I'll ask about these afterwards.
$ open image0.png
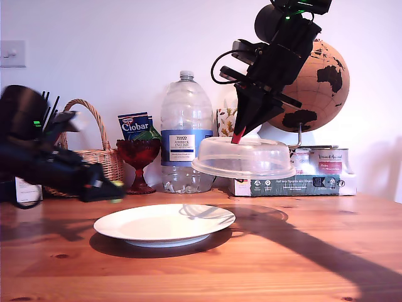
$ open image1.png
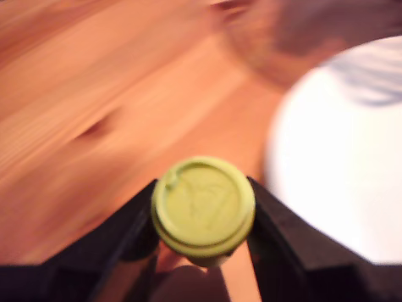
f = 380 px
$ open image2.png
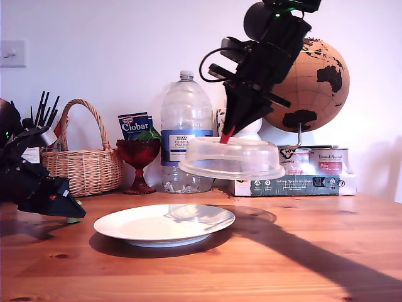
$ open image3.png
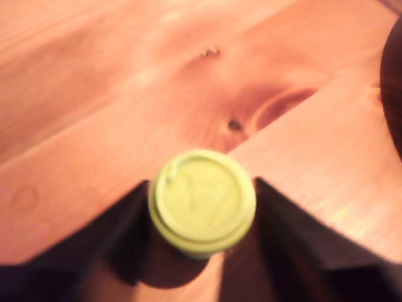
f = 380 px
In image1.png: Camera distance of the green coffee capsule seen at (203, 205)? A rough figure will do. Approx. 109 mm
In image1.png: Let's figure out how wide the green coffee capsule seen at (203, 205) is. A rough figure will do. Approx. 30 mm
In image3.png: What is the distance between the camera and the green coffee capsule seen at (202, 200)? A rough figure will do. Approx. 107 mm
